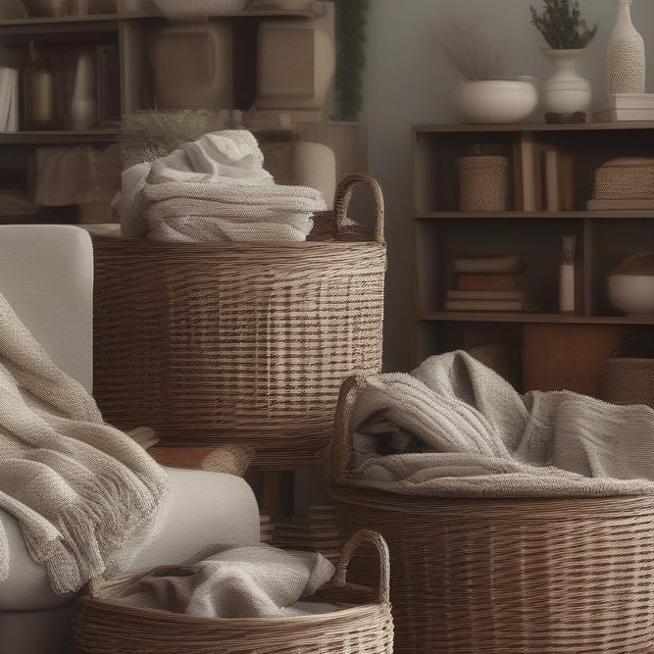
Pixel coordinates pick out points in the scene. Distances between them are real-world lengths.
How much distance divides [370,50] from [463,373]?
2872 mm

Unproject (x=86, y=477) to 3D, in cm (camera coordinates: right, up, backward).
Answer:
(-39, -24, -445)

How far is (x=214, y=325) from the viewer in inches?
212

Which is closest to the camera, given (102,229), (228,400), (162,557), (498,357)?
(162,557)

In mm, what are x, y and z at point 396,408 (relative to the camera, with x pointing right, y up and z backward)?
(127, -148, -5042)

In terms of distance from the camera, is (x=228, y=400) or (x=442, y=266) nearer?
(x=228, y=400)

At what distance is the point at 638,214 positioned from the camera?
718 centimetres

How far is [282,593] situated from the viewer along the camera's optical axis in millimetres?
4281

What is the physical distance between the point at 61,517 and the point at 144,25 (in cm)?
439

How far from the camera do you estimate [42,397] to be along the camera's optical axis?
494cm

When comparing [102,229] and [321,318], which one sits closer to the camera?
[321,318]

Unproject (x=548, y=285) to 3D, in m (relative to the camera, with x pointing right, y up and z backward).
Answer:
(0.63, 0.12, -7.82)

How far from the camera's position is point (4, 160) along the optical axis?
9.03m

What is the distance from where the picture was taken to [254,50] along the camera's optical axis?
8.27 m

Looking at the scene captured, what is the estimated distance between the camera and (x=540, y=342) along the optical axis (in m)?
7.46

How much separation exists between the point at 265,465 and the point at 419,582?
31.0 inches

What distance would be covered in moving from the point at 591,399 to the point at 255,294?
68 cm

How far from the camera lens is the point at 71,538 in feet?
13.9

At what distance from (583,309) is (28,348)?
283 centimetres

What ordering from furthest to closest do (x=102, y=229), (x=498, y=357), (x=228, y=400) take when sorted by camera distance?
(x=498, y=357), (x=102, y=229), (x=228, y=400)

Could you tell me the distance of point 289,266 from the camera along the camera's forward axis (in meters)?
5.41

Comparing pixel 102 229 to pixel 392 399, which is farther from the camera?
pixel 102 229

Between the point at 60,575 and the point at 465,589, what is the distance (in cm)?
86
